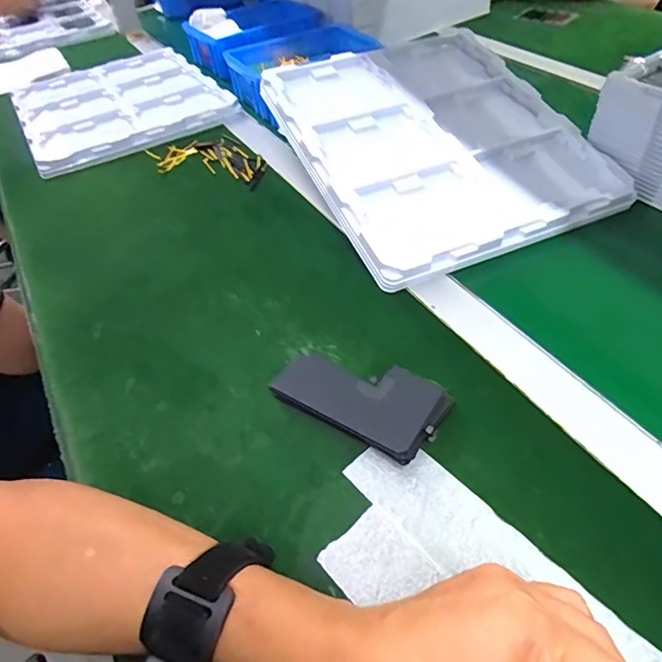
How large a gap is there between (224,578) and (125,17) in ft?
4.32

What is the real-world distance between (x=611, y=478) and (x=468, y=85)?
464 millimetres

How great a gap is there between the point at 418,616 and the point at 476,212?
36.5 cm

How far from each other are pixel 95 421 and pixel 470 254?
1.113 feet

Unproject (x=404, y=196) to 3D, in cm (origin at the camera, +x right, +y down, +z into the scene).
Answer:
(7.2, -13.1, 49.5)

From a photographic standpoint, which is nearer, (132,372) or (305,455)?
(305,455)

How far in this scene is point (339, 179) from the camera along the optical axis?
49.6 centimetres

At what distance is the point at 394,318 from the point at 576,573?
21.8 cm

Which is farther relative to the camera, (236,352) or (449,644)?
(236,352)

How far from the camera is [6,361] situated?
1.863ft

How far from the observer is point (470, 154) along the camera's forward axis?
525mm

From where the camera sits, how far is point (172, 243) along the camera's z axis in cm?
52.4

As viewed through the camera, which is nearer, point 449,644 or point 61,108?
point 449,644

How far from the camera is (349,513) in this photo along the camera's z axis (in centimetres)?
31.5

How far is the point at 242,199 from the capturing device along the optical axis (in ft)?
1.88

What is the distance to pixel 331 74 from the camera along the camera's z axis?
0.60 meters

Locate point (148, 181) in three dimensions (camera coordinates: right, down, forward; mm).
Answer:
(-223, -183, 616)

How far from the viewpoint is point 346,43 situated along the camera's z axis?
2.679 ft

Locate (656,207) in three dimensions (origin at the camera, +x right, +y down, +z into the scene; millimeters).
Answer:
(324, -123, 512)

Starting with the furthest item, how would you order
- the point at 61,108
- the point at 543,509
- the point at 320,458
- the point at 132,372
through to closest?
the point at 61,108, the point at 132,372, the point at 320,458, the point at 543,509

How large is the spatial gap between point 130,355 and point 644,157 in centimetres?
51.6

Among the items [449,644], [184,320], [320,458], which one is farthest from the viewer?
[184,320]

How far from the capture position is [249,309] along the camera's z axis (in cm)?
44.9
